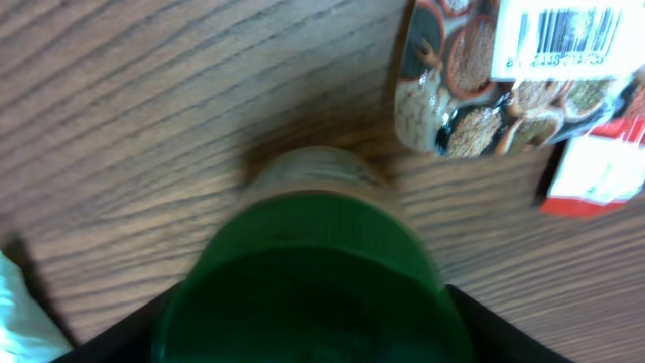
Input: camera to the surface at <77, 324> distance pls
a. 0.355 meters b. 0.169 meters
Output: b
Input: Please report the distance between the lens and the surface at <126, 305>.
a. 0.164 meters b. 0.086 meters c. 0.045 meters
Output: a
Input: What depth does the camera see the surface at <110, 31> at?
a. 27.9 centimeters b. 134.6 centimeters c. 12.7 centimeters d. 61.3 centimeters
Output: c
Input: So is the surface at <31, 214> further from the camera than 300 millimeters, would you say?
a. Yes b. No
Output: b
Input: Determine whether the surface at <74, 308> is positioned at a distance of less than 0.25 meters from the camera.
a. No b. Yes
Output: b
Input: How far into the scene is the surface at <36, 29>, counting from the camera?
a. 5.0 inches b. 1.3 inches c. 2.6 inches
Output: a
